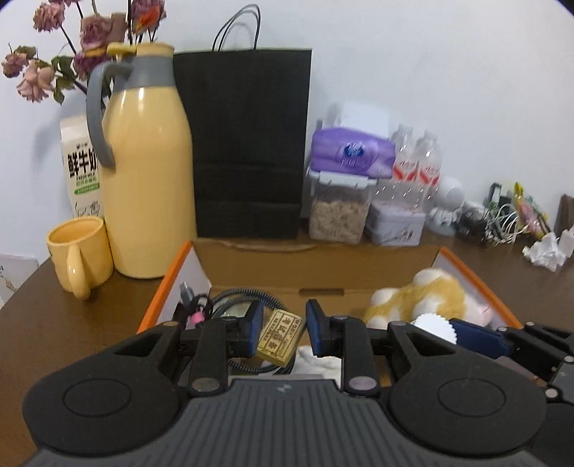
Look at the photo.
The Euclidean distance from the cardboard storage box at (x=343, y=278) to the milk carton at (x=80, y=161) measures 44.6 centimetres.
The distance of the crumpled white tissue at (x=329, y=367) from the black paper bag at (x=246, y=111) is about 37.4 centimetres.
